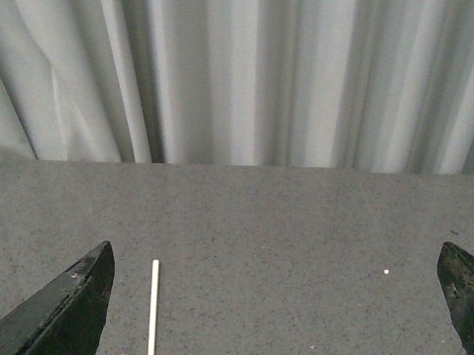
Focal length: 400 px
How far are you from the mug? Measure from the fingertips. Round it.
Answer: Not found
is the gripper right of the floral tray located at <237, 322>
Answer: Floral tray not found
